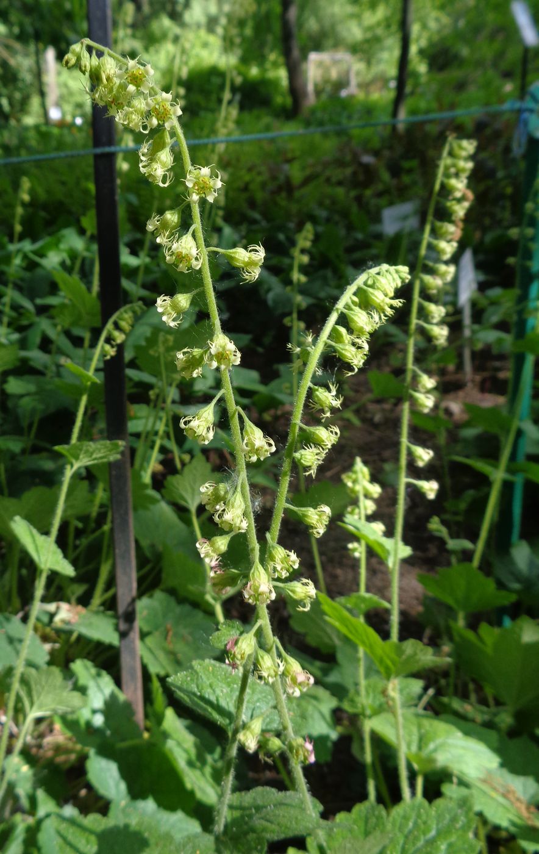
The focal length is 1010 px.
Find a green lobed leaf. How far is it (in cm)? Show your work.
Position in the image: (379, 647)
Edges: (317, 598), (434, 666)
Apparent size = sqrt((434 - 317)**2 + (666 - 598)**2) = 135 px
True size ~ 6.2 cm
Distance = focal length * true size / apparent size = 1010 * 6.2 / 135 = 46.4 cm
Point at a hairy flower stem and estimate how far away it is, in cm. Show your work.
Position in the image: (246, 495)
Edges: (179, 126), (313, 813)
Apparent size = sqrt((313 - 179)**2 + (813 - 126)**2) = 700 px
True size ~ 25.4 cm
Distance = focal length * true size / apparent size = 1010 * 25.4 / 700 = 36.6 cm
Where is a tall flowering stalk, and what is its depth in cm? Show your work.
Position in the image: (249, 440)
Edges: (142, 63), (309, 810)
Apparent size = sqrt((309 - 142)**2 + (810 - 63)**2) = 765 px
True size ~ 28.1 cm
Distance = focal length * true size / apparent size = 1010 * 28.1 / 765 = 37.1 cm
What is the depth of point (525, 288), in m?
0.693
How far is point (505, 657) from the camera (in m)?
0.573
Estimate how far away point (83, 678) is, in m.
0.548
